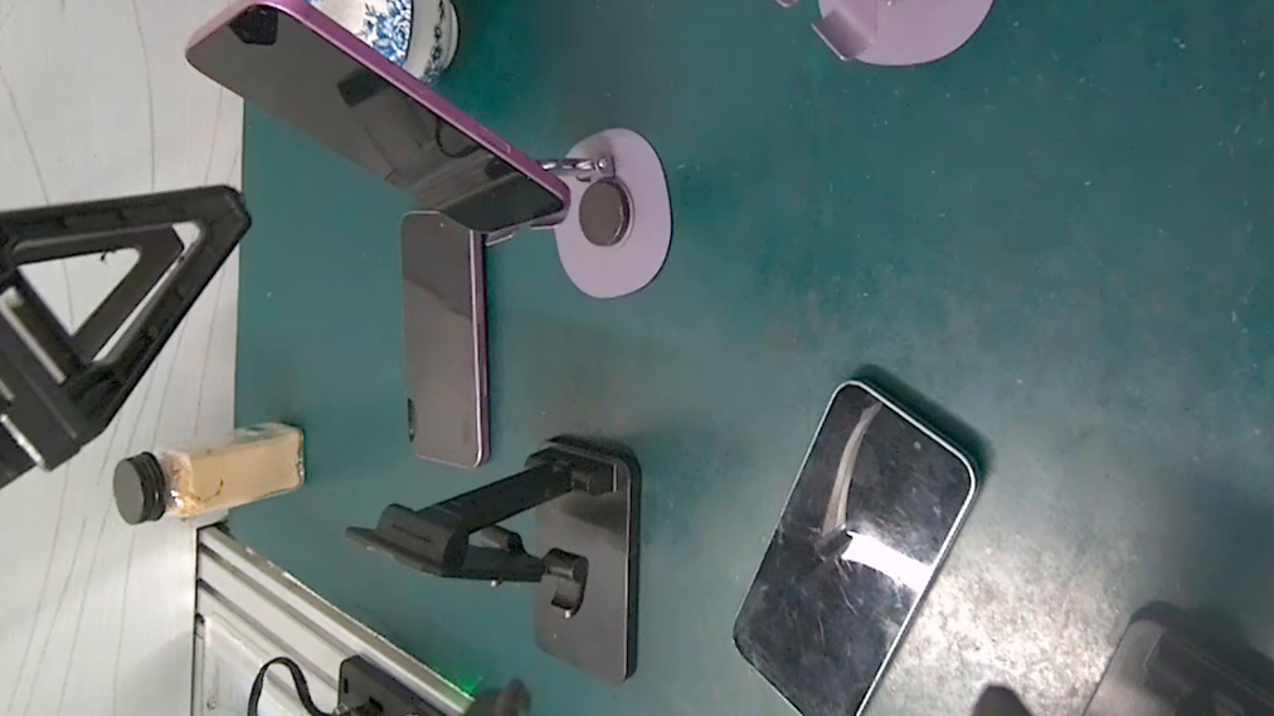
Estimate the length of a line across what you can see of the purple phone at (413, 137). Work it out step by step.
Physical size ≈ 15.4 cm
Opposite edges: (219, 15), (549, 223)
Apparent size = √((549 − 219)² + (223 − 15)²) = 390 px
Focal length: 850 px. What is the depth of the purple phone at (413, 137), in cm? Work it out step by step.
Distance from the camera = focal length × physical size ÷ apparent size = 850 × 15.4 ÷ 390 = 33.6 cm
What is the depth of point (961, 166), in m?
0.35
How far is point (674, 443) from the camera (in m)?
0.44
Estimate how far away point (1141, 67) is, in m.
0.32
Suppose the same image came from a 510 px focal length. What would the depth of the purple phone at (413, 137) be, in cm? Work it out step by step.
Distance from the camera = focal length × physical size ÷ apparent size = 510 × 15.4 ÷ 390 = 20.1 cm
